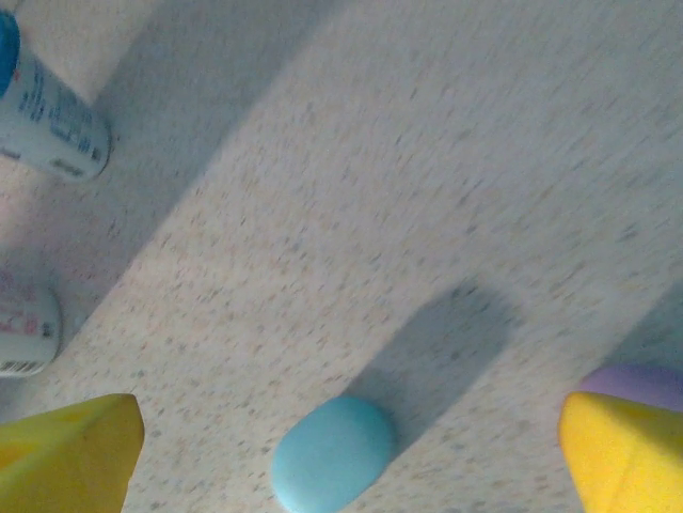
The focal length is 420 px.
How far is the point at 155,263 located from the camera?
0.284m

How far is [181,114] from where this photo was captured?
0.328 meters

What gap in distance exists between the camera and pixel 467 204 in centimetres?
23.1

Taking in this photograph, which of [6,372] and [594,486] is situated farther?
[6,372]

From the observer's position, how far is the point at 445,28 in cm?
27.9

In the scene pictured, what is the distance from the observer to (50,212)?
337mm

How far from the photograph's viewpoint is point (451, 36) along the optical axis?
0.901 ft

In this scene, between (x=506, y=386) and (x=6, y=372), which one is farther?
(x=6, y=372)

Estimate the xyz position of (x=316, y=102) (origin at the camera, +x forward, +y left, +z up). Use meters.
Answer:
(0.290, 0.019, 0.110)

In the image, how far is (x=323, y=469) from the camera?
18.0 cm

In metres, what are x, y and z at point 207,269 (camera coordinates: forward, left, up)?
(0.269, 0.087, -0.006)

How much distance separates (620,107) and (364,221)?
0.498ft

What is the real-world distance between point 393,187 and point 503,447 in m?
0.148

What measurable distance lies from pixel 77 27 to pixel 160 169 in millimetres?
243

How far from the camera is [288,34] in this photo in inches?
12.71

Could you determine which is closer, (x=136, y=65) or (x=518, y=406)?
(x=518, y=406)
